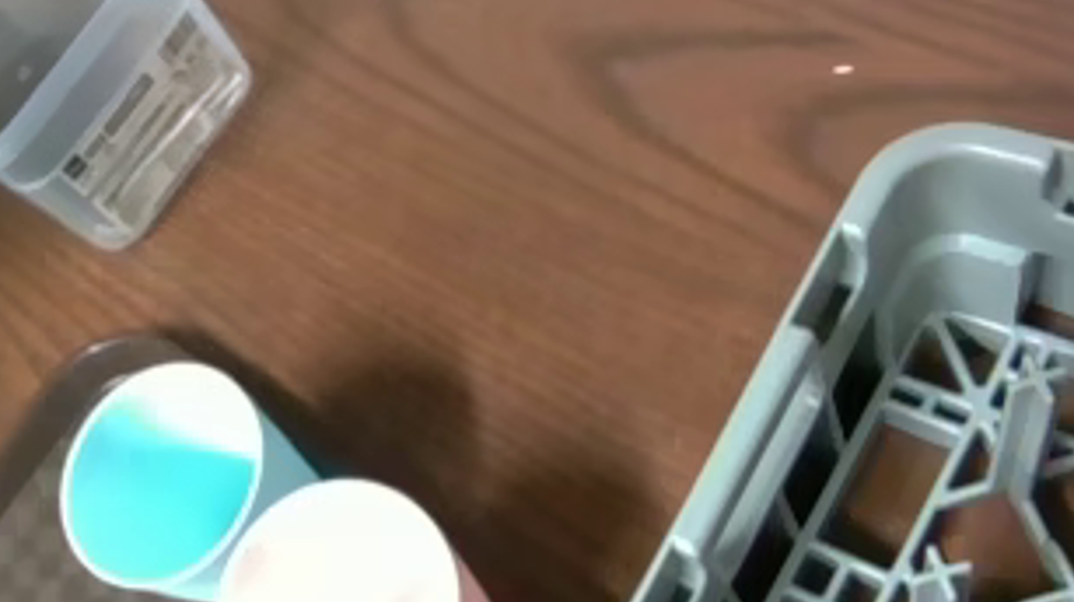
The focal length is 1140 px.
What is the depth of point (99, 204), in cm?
50.1
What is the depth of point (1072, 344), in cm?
33.6
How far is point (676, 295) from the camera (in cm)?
41.2
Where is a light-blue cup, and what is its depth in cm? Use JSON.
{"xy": [183, 467], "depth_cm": 40.8}
